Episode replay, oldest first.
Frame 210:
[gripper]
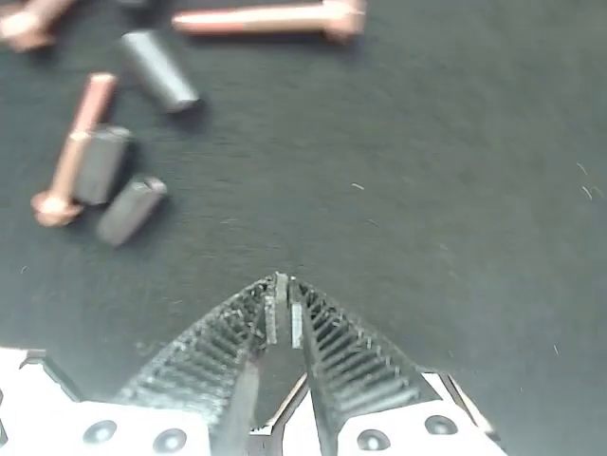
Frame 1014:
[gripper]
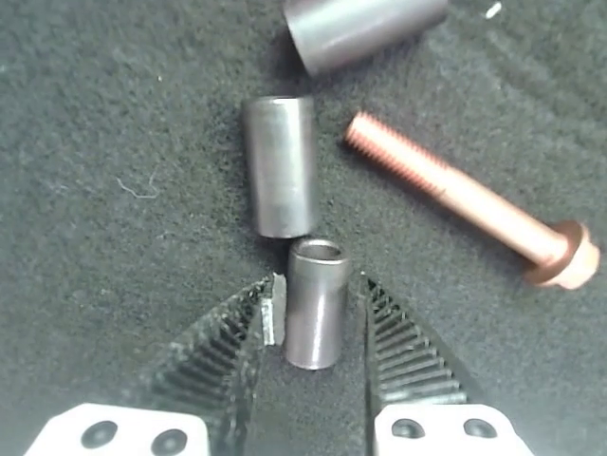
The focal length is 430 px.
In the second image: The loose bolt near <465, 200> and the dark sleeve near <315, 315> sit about 5.2 cm from each other.
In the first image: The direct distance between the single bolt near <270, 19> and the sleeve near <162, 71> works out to 5.2 cm.
